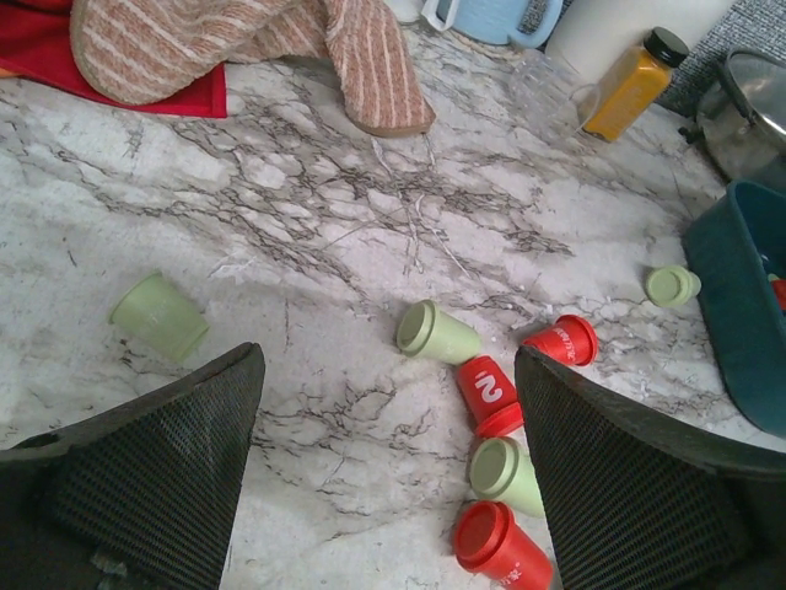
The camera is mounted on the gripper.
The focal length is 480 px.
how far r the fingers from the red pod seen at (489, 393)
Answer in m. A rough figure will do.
0.14 m.
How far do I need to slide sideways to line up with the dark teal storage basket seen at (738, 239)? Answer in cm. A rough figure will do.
Right 31 cm.
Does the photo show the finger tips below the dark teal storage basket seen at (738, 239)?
Yes.
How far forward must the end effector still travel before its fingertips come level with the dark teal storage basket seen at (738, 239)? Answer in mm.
222 mm.
